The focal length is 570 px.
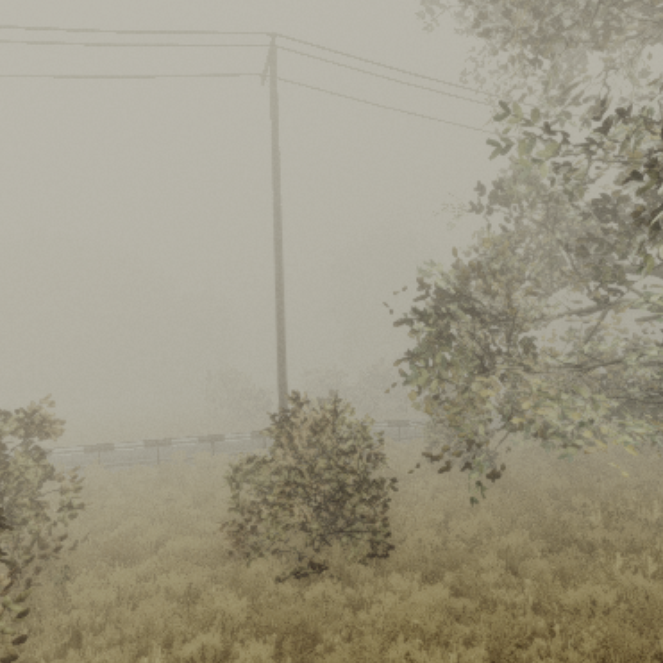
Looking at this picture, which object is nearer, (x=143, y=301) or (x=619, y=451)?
(x=619, y=451)

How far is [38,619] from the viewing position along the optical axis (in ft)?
24.8

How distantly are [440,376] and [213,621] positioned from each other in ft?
15.3

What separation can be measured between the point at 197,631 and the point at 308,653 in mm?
1398

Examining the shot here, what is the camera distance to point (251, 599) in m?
7.68

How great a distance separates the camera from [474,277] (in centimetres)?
1216

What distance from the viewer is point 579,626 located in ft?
21.0

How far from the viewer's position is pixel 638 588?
723 cm

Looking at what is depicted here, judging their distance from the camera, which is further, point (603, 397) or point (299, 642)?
point (603, 397)

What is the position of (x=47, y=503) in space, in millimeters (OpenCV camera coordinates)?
(-4540, 2765, 8984)

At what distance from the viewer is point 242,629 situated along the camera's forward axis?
273 inches

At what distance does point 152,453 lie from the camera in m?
22.6

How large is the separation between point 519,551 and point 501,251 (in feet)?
16.1

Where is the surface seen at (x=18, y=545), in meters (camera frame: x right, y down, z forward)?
(-4.94, 3.41, 8.86)

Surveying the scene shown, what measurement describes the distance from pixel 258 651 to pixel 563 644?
346cm

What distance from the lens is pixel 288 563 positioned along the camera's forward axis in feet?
30.4

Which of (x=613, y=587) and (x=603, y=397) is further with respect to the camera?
(x=603, y=397)

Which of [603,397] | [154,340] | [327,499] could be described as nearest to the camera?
[603,397]

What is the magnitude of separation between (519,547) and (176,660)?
18.5 feet

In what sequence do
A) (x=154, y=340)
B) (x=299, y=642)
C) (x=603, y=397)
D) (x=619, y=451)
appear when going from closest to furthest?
1. (x=299, y=642)
2. (x=603, y=397)
3. (x=619, y=451)
4. (x=154, y=340)
